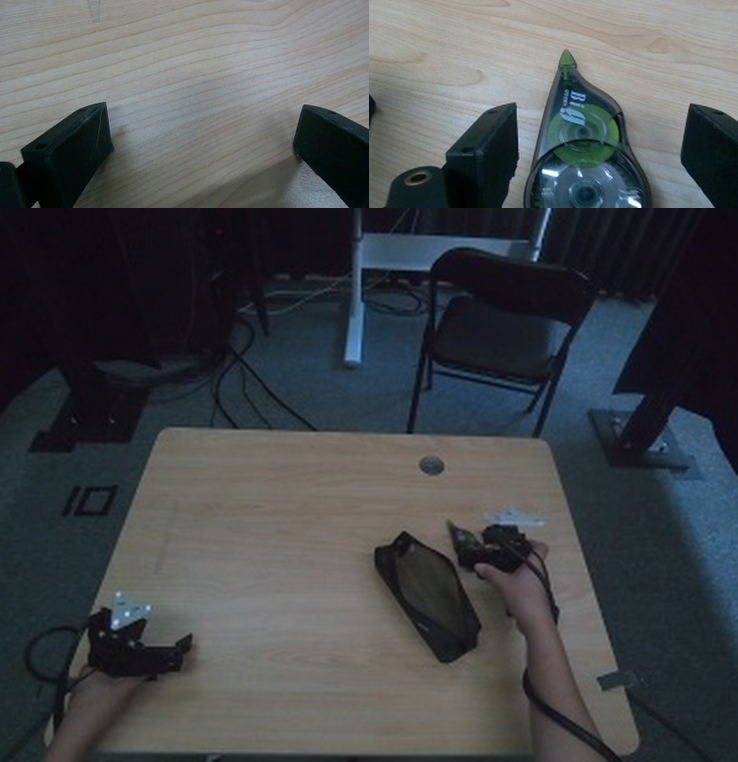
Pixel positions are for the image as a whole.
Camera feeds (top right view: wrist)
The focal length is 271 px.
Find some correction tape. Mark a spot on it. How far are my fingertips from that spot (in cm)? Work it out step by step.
Where the fingertips would meet: pixel (595, 126), depth ≈ 11.2 cm
Correction tape: pixel (584, 172), depth ≈ 10.8 cm
Ahead = object depth − fingertip depth = 10.8 − 11.2 = -0.4 cm
Right of the fingertips ≈ -0.4 cm
Down from the fingertips ≈ 1.8 cm
Straight-line distance = √(ahead² + right² + down²) = √((-0.4)² + (-0.4)² + 1.8²) = 1.9 cm
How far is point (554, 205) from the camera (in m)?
0.103
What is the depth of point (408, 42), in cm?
16.9
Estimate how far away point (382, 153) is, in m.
0.129
